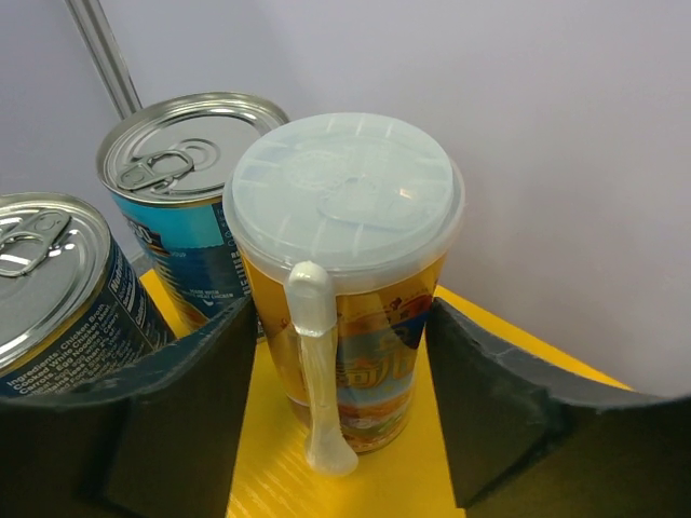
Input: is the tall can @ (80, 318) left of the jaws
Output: Yes
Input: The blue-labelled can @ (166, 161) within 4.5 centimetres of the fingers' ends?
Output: No
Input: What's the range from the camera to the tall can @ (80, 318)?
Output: 13.1 centimetres
